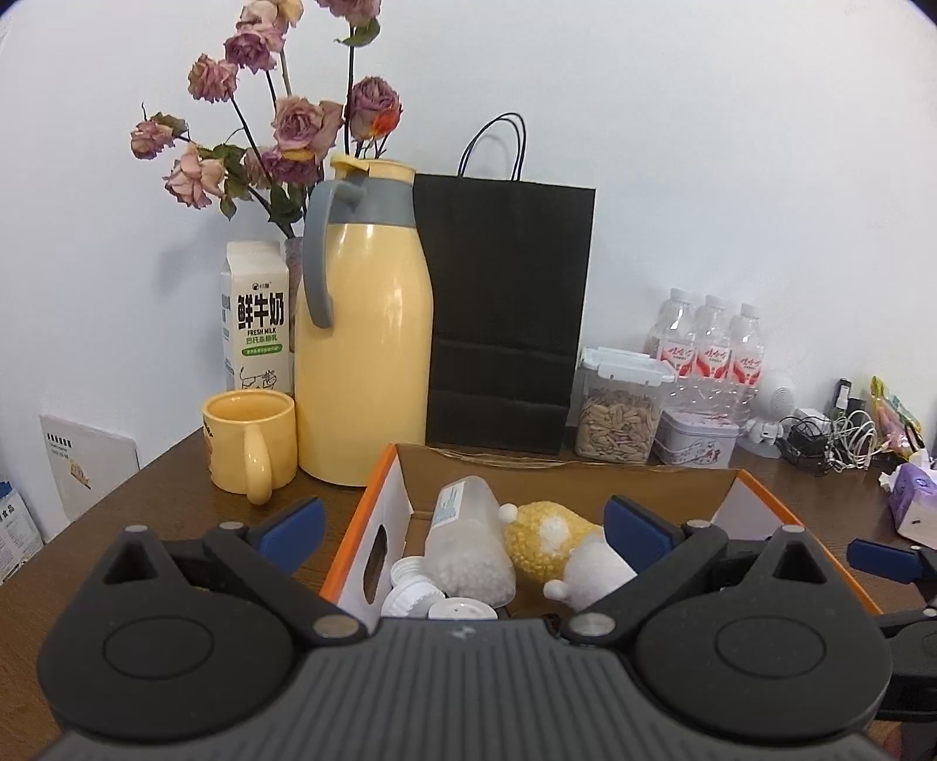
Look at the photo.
- A bar sliding in from the right side of the image would reach which one last, the yellow thermos jug or the yellow plush?
= the yellow thermos jug
- When swapping the yellow plush and the yellow thermos jug, which object travels toward the left of the frame: the yellow plush or the yellow thermos jug?
= the yellow plush
- Does the left half of the photo contain less or more of the yellow mug than the right half?
= more
